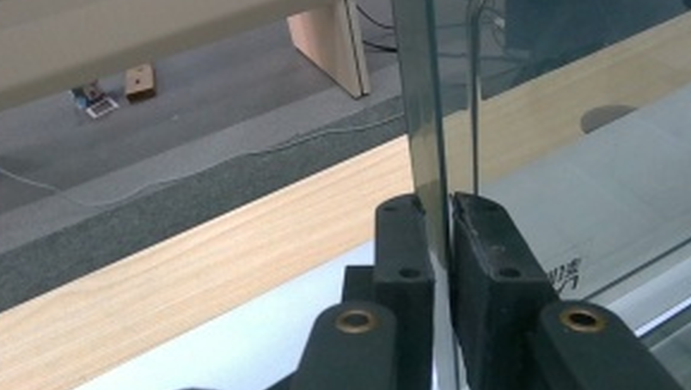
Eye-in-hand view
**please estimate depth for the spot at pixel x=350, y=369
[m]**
roughly 0.06 m

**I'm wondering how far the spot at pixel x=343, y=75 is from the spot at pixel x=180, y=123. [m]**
roughly 0.58 m

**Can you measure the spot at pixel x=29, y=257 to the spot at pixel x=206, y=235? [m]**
roughly 1.31 m

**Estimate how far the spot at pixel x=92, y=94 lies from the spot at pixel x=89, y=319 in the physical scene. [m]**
roughly 2.02 m

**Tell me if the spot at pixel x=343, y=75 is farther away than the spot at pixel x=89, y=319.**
yes

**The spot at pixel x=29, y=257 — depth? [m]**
roughly 1.40 m

